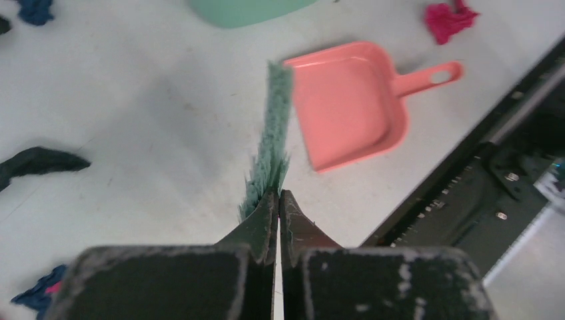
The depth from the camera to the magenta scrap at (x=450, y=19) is 38.1 cm.
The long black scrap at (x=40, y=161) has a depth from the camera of 30.6 cm.
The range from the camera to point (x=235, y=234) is 8.7 cm.
